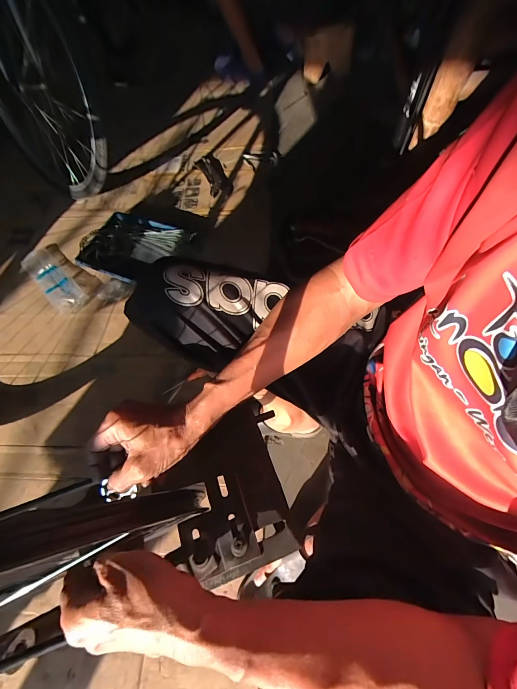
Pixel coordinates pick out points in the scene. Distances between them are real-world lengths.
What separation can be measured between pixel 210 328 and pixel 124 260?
0.745 m

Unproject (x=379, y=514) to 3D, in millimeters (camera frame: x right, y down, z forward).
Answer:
(139, 195, 353)

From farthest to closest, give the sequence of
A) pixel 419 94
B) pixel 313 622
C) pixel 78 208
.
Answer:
1. pixel 78 208
2. pixel 419 94
3. pixel 313 622

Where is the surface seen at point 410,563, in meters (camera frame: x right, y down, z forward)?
(0.160, 0.230, 0.323)

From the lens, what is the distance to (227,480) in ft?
1.136

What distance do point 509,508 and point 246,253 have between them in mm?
1037

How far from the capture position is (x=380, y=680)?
208 millimetres

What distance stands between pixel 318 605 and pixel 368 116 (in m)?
1.616

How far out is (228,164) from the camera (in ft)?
3.835

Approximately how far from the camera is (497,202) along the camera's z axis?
0.181 m

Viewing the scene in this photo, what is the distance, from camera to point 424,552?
32.8cm

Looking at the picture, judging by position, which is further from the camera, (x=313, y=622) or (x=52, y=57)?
(x=52, y=57)

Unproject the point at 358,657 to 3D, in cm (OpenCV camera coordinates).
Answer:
(7.1, 22.1, 21.7)

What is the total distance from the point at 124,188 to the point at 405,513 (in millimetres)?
1313

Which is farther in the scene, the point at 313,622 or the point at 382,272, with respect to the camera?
the point at 382,272

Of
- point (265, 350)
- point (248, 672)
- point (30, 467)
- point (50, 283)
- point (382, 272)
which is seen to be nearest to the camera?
point (248, 672)

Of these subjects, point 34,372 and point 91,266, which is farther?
point 91,266

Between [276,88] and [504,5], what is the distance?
0.847 metres

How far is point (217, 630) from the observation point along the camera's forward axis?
21.7 cm

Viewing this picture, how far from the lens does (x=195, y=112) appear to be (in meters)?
1.371

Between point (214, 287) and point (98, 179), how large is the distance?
2.909 ft

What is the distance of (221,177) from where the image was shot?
112.3 cm

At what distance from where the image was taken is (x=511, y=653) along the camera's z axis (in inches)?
8.13
